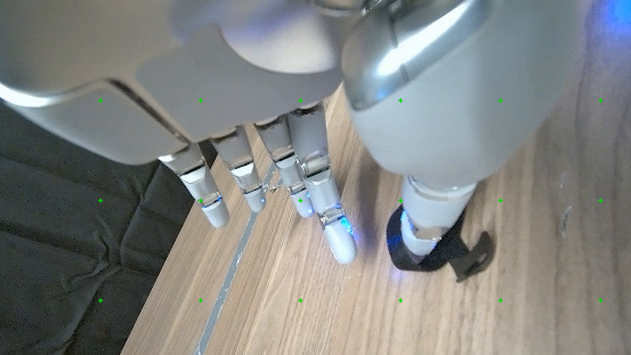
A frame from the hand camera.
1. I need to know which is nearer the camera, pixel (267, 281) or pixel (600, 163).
pixel (600, 163)
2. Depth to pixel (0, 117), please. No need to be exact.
356 mm
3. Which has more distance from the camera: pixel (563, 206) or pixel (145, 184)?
pixel (145, 184)
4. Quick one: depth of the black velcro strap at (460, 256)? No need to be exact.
133 mm
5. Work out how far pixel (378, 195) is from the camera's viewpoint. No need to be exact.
188 mm
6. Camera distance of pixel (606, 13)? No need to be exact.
141 mm
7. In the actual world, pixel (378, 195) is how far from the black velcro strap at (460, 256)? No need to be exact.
67 mm
